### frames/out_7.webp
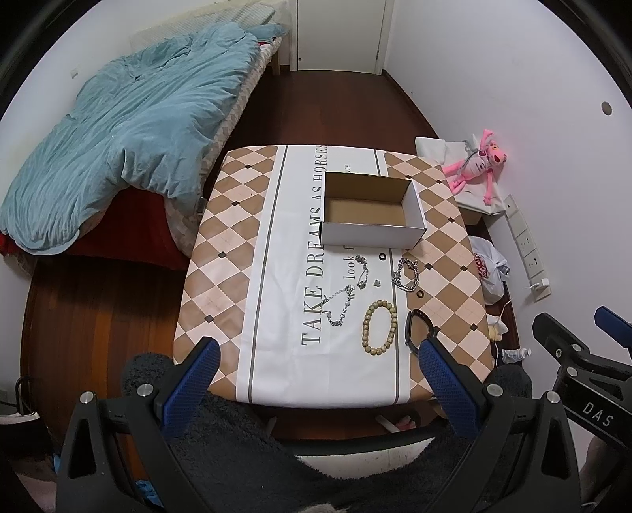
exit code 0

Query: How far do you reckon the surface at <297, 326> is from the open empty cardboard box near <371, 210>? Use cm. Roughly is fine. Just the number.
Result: 27
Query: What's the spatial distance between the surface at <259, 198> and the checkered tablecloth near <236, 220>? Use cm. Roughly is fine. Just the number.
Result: 7
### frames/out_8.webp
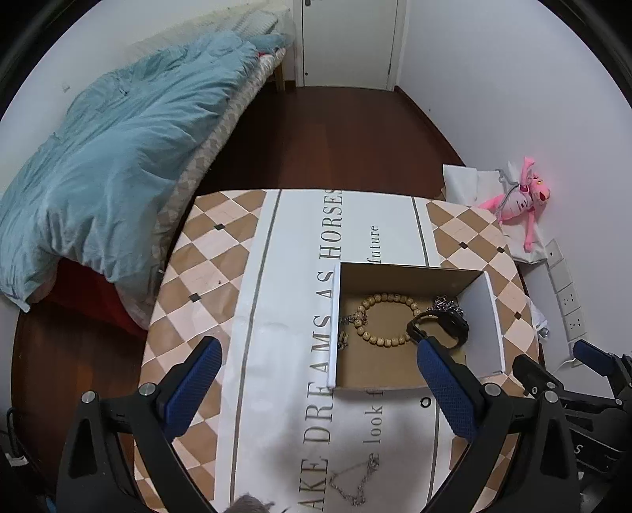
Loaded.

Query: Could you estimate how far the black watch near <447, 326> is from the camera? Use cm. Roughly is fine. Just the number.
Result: 26
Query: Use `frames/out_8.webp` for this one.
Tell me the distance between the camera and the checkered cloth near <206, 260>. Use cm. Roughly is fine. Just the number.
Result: 32
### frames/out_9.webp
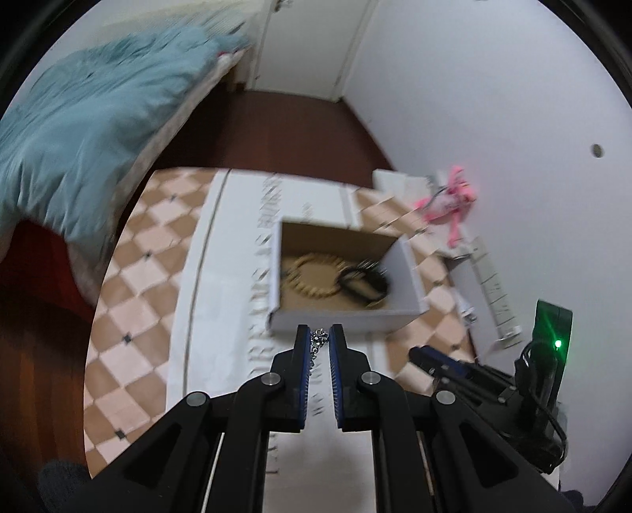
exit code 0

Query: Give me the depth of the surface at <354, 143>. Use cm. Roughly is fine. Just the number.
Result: 156
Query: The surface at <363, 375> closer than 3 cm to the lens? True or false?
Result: False.
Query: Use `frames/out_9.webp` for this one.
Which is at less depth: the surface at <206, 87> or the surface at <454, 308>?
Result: surface at <454, 308>
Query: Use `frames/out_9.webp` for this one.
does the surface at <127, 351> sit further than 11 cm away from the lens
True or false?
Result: True.
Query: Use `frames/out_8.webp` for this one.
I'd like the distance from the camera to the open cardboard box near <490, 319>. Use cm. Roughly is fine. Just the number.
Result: 21
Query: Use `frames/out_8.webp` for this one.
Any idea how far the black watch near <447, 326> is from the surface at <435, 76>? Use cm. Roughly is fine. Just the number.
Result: 169
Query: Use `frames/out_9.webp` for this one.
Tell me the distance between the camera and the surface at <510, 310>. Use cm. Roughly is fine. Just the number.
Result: 64
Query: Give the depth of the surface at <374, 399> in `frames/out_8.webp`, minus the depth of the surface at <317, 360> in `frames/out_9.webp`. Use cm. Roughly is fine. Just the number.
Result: -4
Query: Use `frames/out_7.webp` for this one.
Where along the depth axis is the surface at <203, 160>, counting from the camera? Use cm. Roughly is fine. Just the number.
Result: 54
